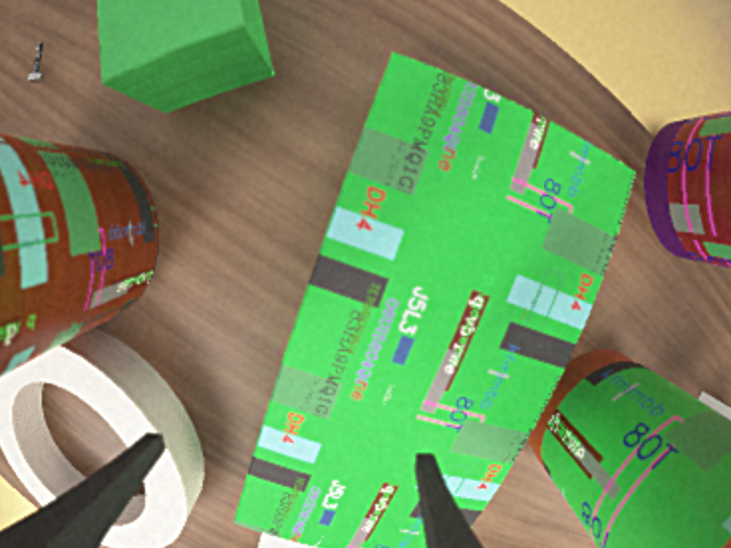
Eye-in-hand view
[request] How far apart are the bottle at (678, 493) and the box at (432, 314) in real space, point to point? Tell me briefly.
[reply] The distance is about 88 mm.
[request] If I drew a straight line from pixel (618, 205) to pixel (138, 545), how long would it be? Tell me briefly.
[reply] Estimated: 240 mm.
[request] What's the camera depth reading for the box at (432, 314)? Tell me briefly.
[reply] It's 111 mm away.
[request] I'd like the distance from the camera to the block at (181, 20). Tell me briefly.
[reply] Somewhere near 78 mm.
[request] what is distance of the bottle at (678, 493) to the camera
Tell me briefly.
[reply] 66 mm, roughly.
